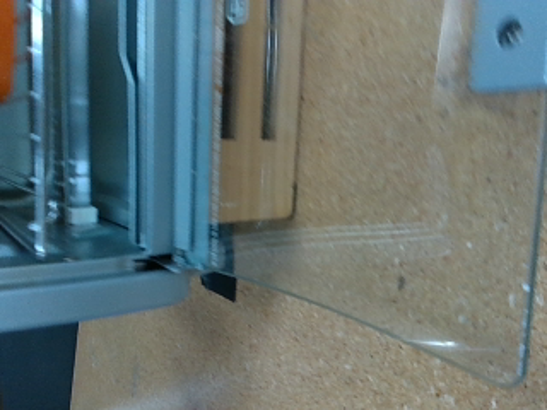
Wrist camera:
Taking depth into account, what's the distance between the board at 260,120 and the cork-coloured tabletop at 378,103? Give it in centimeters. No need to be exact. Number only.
7
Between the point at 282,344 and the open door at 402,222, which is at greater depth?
point at 282,344
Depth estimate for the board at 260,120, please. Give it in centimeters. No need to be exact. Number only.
28
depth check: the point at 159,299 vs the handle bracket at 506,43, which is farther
point at 159,299
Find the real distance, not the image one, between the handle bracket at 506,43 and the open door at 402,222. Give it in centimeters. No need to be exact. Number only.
11
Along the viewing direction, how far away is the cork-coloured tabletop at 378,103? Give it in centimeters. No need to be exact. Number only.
24
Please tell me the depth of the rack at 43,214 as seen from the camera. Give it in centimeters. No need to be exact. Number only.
22
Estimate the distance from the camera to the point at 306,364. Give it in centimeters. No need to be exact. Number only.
29
